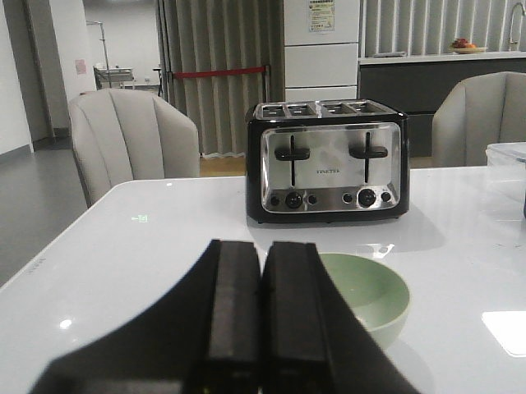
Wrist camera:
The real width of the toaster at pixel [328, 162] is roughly 24.9 centimeters.
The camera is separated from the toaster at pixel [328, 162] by 62.7 centimeters.
